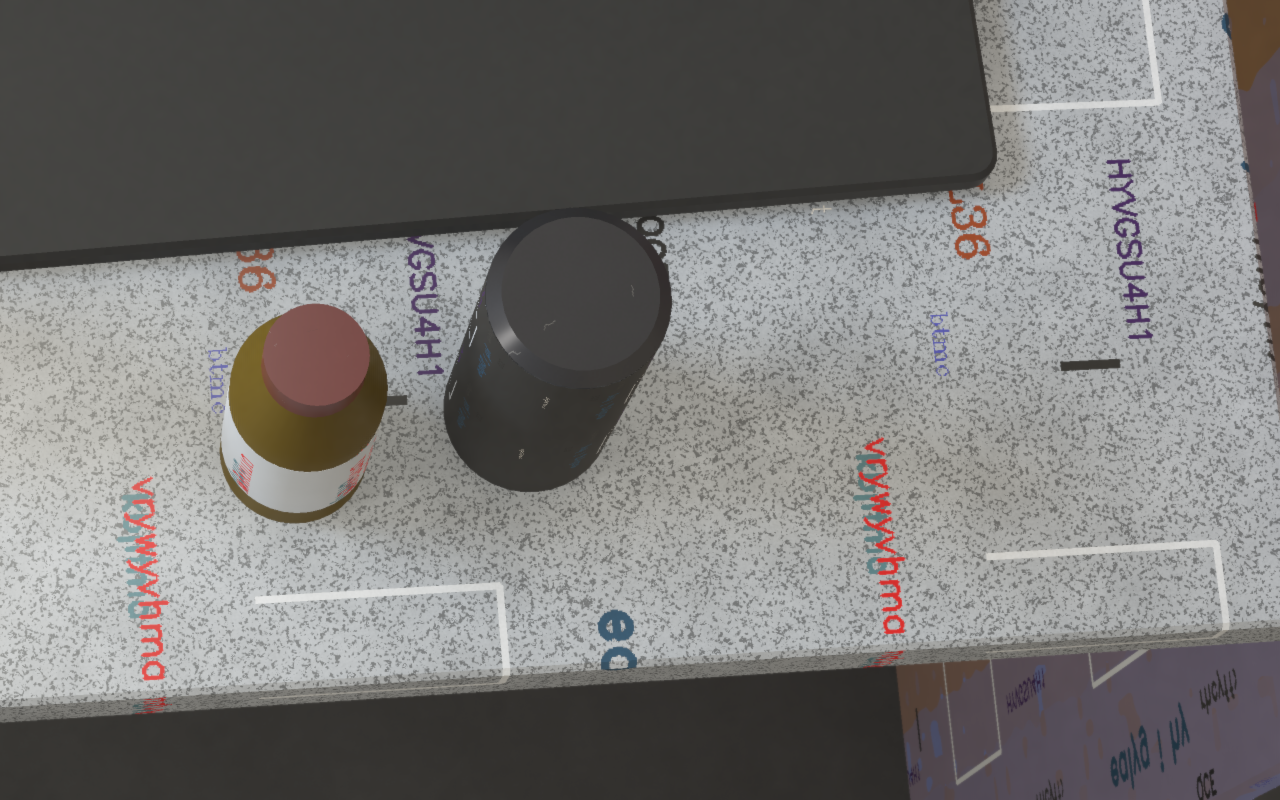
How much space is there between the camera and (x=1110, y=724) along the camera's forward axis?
167.8 cm

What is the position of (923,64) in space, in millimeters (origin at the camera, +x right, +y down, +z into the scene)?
(92, -109, 1236)

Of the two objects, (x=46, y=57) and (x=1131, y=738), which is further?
(x=1131, y=738)

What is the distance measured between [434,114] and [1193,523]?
27.5 centimetres

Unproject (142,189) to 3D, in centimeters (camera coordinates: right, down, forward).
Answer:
(-15.5, -6.5, 118.8)

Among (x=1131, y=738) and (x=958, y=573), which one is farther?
(x=1131, y=738)

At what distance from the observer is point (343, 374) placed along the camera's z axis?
1.08m

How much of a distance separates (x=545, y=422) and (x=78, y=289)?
0.17 metres

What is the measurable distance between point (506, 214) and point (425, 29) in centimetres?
6.6

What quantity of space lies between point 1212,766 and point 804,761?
1.805ft

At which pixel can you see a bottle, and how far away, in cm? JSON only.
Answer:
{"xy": [302, 414], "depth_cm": 108.4}

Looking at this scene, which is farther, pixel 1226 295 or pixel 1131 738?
pixel 1131 738

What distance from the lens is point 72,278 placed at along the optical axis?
1190 mm

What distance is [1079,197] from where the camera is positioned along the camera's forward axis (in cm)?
124.5

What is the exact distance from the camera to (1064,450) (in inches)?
48.12

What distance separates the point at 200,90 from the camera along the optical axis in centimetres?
119.9

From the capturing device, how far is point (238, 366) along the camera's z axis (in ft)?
3.62

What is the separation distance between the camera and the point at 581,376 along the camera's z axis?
3.499 ft
